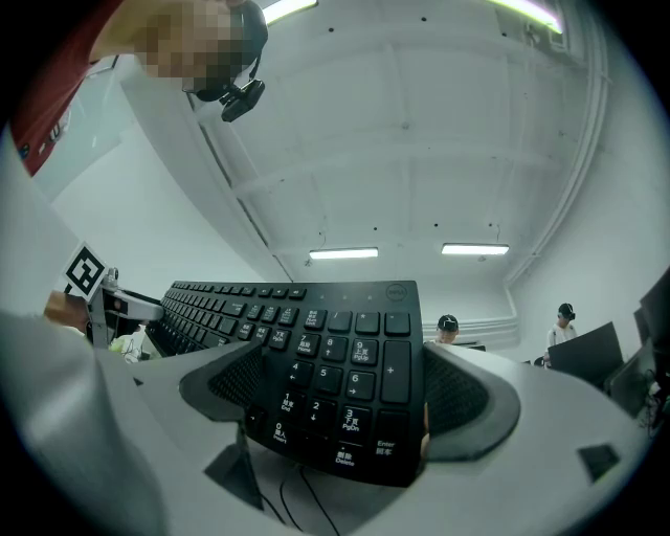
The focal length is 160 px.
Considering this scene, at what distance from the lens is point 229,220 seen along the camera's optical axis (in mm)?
2492

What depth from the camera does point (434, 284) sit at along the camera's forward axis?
124.96 inches

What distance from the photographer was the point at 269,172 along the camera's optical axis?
228.7 centimetres

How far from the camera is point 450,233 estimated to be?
2511 mm

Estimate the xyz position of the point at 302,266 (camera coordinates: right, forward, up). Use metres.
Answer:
(-0.882, 4.071, 0.015)

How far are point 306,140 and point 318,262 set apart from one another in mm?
2559

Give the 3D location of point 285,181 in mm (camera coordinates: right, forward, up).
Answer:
(-845, 2394, 1432)

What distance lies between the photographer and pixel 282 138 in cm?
184.4

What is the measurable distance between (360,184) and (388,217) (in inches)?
29.36

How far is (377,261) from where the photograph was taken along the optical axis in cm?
332.3

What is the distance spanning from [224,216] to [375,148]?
102.99 inches

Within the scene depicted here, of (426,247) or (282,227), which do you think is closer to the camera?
(426,247)

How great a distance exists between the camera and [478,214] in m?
2.056

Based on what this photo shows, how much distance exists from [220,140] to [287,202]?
5.405 feet

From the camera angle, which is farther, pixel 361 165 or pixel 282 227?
pixel 282 227

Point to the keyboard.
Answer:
(345, 356)

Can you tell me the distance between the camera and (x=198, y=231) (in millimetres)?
1837

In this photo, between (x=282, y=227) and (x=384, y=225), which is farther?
(x=282, y=227)
